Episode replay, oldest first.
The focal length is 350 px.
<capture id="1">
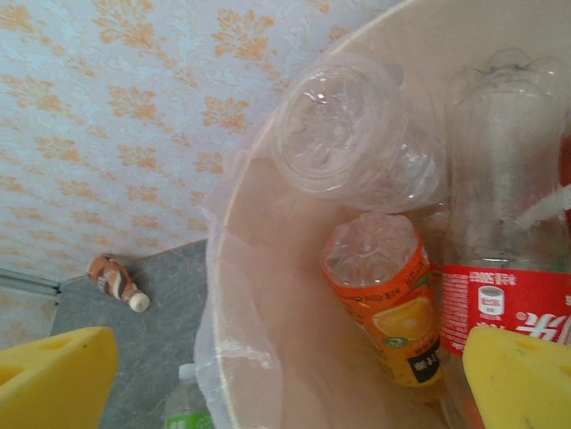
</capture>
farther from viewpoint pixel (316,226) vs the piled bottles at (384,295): pixel (316,226)
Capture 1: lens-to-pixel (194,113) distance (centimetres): 37
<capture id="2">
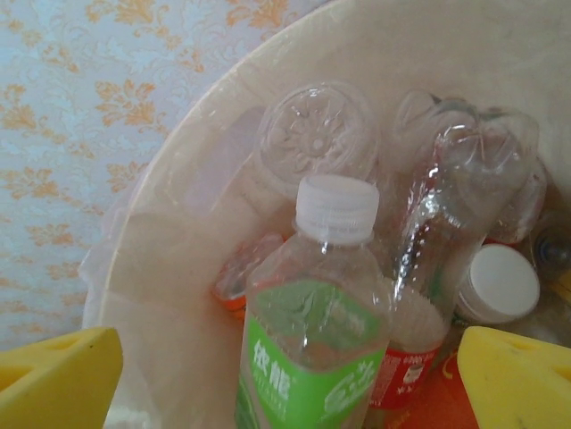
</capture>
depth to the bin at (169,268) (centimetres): 22
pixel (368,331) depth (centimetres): 14
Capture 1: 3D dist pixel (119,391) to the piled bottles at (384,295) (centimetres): 61
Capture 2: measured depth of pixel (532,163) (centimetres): 21
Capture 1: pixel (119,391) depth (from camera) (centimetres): 61
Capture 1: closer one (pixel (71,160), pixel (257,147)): pixel (257,147)
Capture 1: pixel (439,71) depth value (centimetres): 22
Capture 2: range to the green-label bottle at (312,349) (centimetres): 14
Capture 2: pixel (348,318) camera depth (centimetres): 14
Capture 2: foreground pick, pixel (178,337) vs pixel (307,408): pixel (307,408)
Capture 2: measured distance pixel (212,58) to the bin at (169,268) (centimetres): 17
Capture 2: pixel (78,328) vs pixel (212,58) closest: pixel (212,58)
